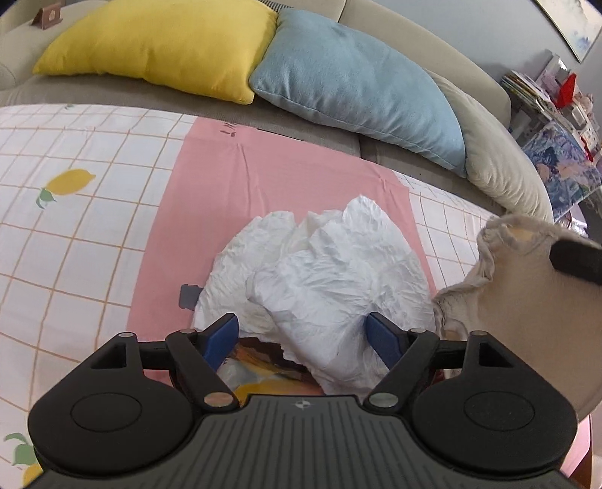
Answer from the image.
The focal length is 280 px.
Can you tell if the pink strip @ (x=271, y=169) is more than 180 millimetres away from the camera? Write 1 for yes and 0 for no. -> 1
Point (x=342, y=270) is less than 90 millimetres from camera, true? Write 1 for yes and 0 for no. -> 0
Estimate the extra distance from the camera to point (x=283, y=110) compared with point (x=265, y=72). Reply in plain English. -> 64 millimetres behind.
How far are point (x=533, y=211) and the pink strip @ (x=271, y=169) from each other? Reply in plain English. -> The distance is about 626 millimetres.
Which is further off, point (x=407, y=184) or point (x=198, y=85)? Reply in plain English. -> Point (x=407, y=184), by depth.
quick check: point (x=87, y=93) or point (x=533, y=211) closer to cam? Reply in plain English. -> That would be point (x=87, y=93).
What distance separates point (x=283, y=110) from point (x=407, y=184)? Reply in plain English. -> Somewhere around 217 millimetres.
